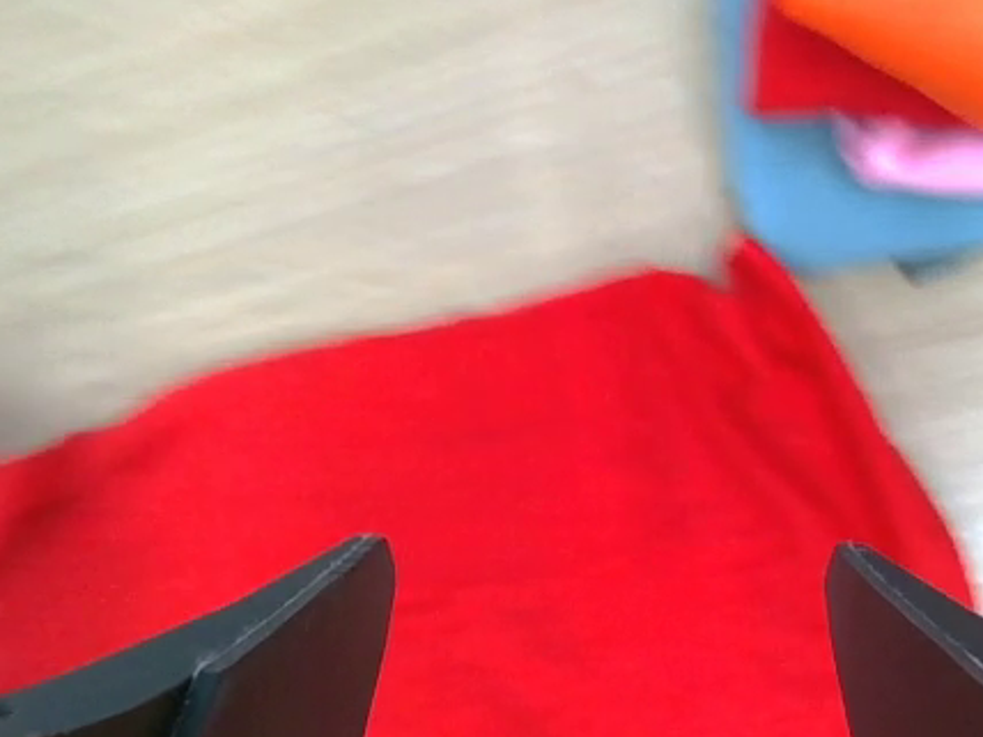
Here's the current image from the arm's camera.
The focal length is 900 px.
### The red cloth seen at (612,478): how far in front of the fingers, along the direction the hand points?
13.1 centimeters

